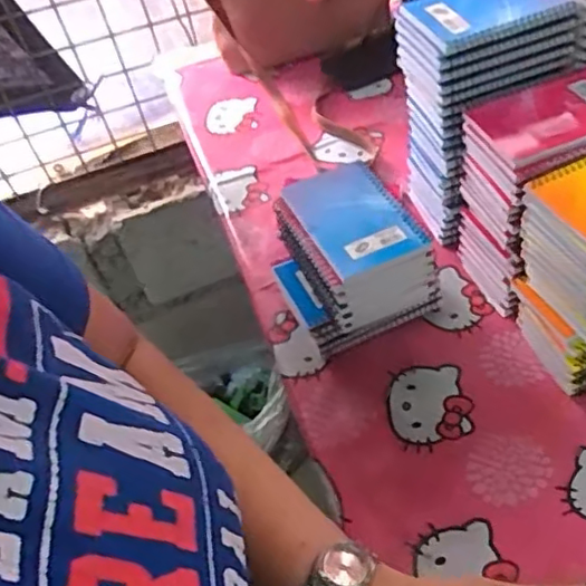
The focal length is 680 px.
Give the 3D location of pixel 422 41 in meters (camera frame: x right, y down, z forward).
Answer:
(0.112, -0.211, 0.575)

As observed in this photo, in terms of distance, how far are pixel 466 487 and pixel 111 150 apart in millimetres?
830

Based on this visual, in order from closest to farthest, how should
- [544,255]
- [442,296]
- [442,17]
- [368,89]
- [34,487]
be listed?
[34,487]
[544,255]
[442,17]
[442,296]
[368,89]

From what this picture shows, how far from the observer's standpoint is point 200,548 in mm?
268

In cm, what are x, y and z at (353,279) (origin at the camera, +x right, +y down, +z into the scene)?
(5.1, -1.0, 54.4)

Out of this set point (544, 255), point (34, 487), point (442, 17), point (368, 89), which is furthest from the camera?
point (368, 89)

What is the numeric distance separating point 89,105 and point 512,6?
0.66 m

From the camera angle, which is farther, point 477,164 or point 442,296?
point 442,296

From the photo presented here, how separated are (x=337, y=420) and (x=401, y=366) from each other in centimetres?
7.6

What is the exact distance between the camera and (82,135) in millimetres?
1091

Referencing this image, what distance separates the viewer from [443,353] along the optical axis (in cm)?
60.8

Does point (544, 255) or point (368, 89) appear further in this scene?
point (368, 89)

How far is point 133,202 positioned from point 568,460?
0.86 metres

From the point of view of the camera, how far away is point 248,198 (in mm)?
801

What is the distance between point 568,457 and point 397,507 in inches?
5.75

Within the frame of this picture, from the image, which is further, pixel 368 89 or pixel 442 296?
pixel 368 89

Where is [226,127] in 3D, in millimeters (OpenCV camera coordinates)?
(-78, -208, 903)

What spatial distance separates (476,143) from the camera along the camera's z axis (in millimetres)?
567

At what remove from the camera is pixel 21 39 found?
1012mm

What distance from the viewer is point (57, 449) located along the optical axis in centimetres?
24.8

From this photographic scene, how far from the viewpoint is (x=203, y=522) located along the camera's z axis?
0.28 m

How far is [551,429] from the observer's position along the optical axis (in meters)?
0.54

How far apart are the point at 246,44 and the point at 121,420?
0.74 m
